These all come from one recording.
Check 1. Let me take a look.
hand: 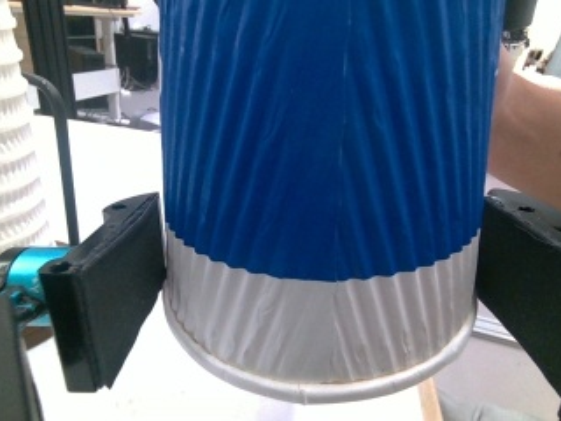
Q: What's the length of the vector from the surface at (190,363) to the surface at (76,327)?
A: 155mm.
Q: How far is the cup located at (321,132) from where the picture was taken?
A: 65mm.
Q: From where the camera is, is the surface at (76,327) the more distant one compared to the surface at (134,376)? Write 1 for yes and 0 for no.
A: 0
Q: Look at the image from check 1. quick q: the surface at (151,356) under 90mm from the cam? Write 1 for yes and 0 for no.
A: 0
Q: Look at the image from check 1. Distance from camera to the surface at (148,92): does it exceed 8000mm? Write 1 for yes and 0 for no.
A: 0
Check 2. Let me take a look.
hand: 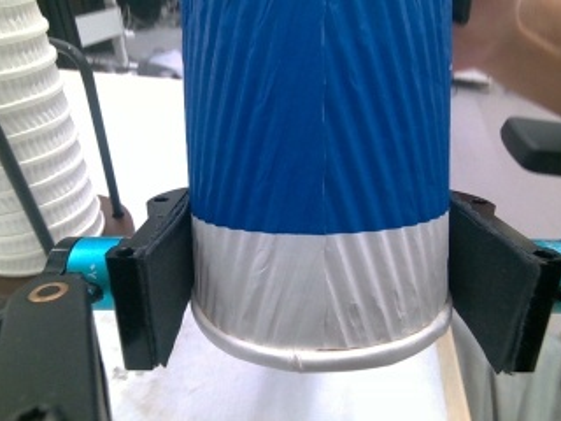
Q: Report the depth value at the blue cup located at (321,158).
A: 65mm.
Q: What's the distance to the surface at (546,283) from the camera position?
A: 64mm.
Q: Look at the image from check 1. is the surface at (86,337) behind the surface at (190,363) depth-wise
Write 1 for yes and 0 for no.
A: 0
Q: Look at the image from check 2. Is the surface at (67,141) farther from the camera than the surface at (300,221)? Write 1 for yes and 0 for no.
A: 1
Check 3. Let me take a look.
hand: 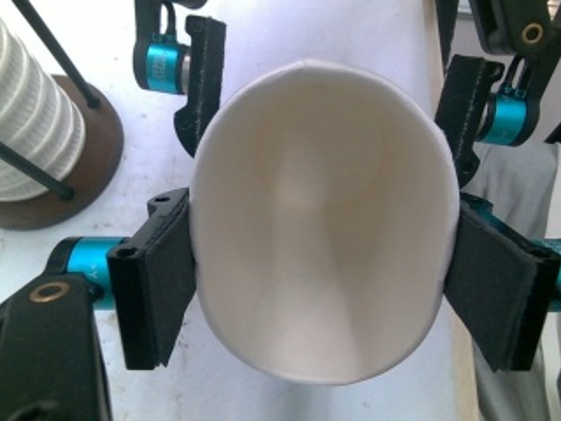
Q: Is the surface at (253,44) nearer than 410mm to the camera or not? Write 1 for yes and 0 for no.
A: 1
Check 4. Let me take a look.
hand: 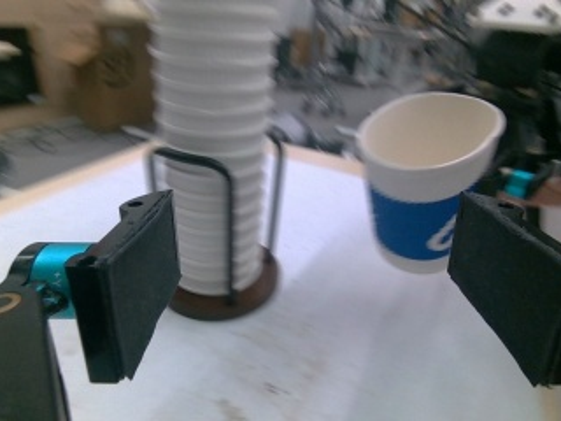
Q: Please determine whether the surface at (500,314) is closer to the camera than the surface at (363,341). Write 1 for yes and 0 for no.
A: 1
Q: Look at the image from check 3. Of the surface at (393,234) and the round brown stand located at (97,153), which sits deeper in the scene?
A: The round brown stand located at (97,153).
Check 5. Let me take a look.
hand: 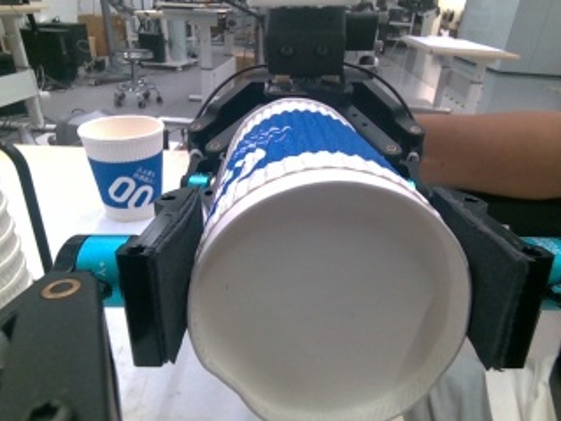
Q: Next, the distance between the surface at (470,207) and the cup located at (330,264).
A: 41mm.
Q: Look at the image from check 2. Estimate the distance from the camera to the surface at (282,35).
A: 61mm.
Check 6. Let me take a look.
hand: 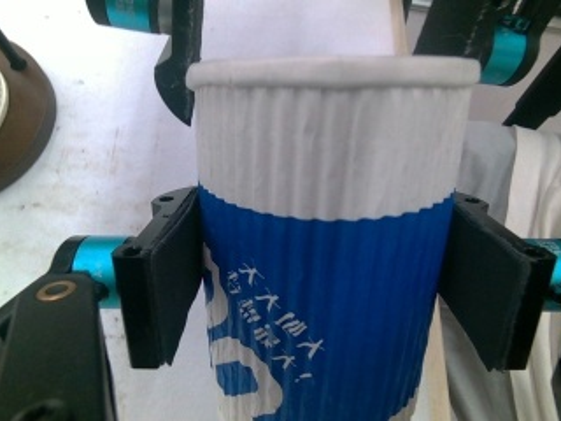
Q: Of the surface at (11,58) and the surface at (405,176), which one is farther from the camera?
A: The surface at (11,58).
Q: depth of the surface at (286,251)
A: 70mm.
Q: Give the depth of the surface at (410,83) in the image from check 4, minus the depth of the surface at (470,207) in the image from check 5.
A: 2831mm.
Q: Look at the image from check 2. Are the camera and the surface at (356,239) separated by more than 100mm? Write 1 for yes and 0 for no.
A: 0
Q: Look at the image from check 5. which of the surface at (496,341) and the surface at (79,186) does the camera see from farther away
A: The surface at (79,186).
